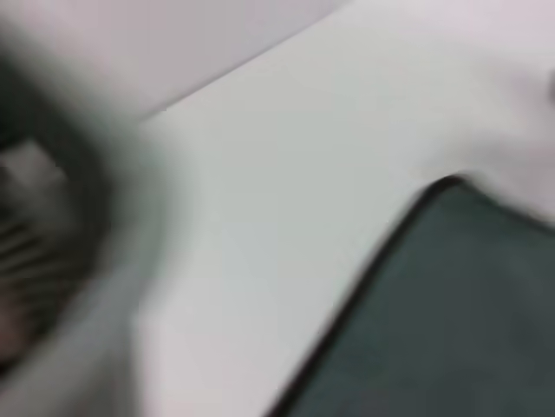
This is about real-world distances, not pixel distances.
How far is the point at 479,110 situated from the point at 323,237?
19.6 cm

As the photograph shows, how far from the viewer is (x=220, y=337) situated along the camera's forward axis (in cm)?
28.8

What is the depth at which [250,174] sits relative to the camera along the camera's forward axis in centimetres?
37.0

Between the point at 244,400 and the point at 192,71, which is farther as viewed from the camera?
the point at 192,71

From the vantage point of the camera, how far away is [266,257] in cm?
32.4

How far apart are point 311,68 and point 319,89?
30 millimetres

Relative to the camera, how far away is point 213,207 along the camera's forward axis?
13.74 inches

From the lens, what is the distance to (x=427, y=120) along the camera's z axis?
16.65 inches

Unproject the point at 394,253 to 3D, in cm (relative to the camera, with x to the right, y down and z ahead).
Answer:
(7.9, 2.7, 34.1)

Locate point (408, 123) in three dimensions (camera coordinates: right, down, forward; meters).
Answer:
(0.107, -0.069, 0.418)

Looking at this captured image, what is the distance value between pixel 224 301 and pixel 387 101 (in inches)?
9.02

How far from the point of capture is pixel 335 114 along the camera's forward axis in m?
0.419

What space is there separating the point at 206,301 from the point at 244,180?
0.098 metres

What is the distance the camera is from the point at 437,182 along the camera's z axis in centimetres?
37.2

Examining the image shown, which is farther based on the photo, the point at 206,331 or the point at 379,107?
the point at 379,107

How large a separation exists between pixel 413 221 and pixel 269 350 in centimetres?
13.9

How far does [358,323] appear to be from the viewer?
0.306 metres

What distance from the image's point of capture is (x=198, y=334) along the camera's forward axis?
0.290m

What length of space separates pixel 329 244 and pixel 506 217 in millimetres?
131

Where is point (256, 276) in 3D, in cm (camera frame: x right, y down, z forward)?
(-0.9, 3.9, 31.5)
